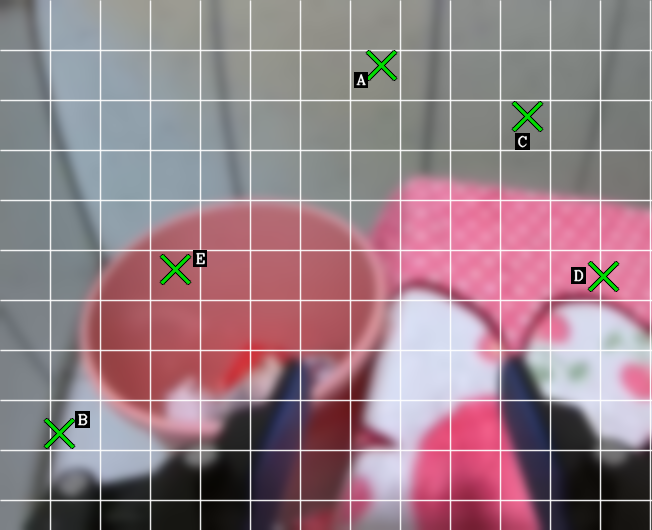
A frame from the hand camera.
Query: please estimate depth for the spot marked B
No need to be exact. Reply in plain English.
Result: 737 mm or so.
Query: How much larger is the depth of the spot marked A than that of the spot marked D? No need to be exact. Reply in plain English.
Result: 471 mm farther.
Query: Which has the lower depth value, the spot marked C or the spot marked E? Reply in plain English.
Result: That's the spot marked E.
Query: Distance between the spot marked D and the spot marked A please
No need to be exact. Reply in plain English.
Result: That's roughly 613 mm.
